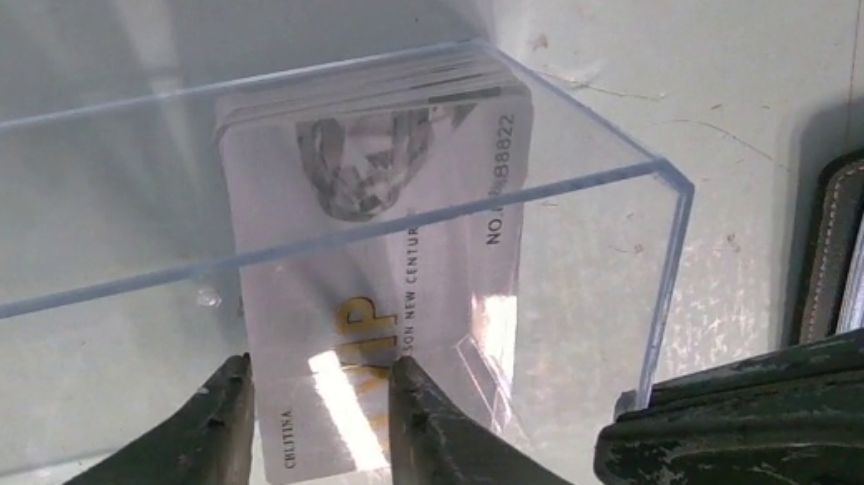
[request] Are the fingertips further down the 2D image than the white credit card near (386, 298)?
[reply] Yes.
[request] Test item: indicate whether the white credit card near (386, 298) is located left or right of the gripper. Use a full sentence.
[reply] To reach the white credit card near (386, 298), the hand has to go right.
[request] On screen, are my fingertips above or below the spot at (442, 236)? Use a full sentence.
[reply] The fingertips appear below the spot at (442, 236) in the image.
